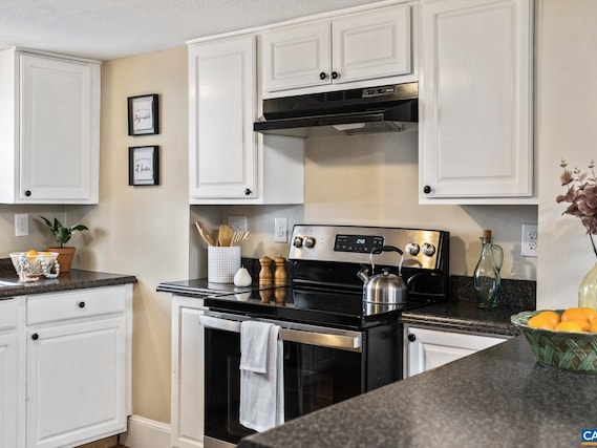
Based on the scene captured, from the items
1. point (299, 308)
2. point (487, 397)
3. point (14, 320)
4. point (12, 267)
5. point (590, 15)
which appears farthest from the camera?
point (12, 267)

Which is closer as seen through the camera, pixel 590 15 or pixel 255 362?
pixel 590 15

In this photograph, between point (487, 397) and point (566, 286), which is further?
point (566, 286)

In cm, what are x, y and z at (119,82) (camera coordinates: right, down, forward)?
(-98, -77, 388)

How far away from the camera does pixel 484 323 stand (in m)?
2.44

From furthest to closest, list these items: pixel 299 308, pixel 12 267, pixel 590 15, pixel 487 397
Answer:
pixel 12 267 > pixel 299 308 > pixel 590 15 > pixel 487 397

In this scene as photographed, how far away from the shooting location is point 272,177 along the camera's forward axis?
10.9 ft

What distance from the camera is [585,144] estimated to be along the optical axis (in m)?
2.31

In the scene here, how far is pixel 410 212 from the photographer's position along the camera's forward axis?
10.3ft

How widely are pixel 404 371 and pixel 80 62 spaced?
2.43m

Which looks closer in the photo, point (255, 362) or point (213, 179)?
point (255, 362)

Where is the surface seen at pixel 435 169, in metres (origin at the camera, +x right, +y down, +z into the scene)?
(0.52, -0.21, 2.73)

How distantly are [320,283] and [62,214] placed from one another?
5.77ft

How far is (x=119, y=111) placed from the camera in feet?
12.8

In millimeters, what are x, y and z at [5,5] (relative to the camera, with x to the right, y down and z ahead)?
(-1191, -888, 2883)

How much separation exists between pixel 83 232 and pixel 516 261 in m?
2.42

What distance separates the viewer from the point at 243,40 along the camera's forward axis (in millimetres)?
3269

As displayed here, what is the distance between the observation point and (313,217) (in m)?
3.45

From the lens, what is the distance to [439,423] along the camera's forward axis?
3.85 ft

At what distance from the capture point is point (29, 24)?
3.16m

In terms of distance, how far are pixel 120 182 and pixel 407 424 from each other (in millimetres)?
3005

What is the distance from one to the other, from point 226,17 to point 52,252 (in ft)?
5.37

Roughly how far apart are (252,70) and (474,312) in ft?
4.79
